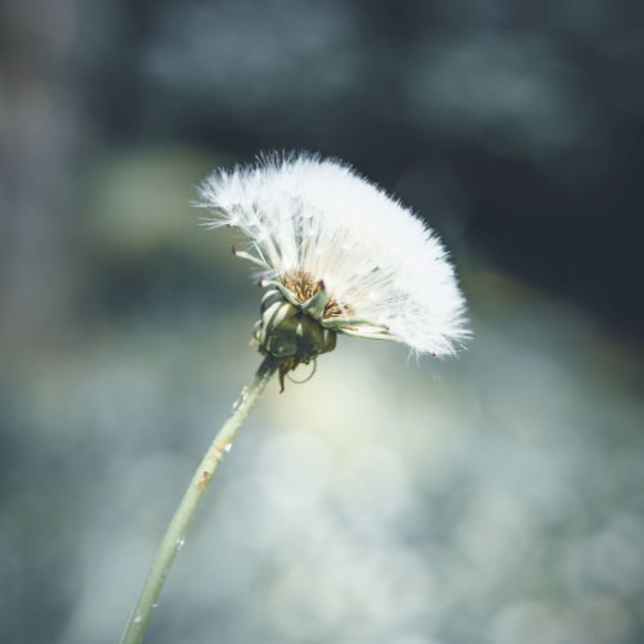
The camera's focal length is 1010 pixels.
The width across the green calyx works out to 1.3cm.
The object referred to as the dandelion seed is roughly 3.9cm long.
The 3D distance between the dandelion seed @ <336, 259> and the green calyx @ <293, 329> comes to 1.3cm.
